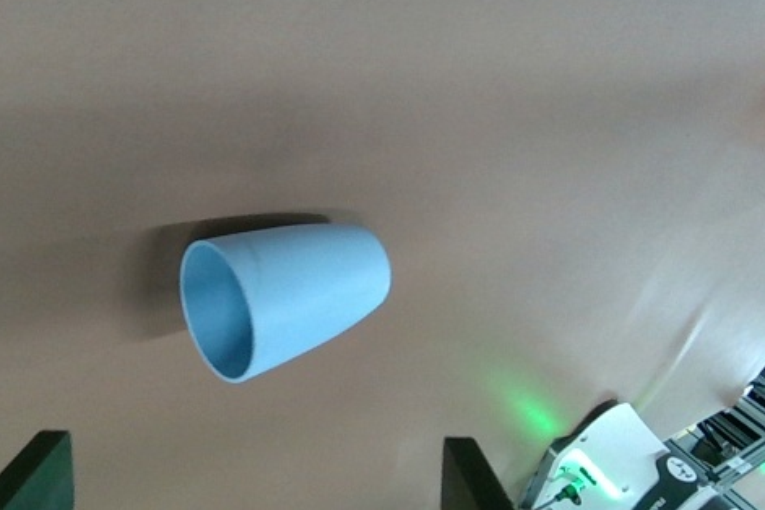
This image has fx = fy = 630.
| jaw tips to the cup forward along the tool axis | 0.147 m |
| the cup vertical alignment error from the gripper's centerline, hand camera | up by 0.019 m |
